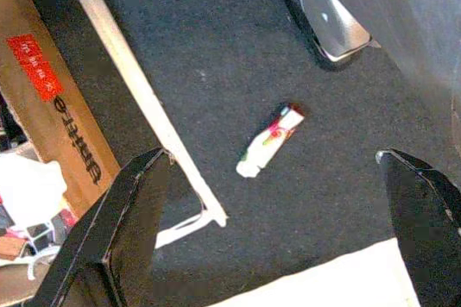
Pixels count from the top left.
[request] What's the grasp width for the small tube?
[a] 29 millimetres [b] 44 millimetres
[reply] [b]
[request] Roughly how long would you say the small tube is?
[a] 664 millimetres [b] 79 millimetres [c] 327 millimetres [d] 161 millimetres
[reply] [d]
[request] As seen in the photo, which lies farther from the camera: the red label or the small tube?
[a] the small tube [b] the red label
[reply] [a]
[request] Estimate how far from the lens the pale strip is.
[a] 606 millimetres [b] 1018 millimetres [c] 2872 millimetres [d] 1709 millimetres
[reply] [a]
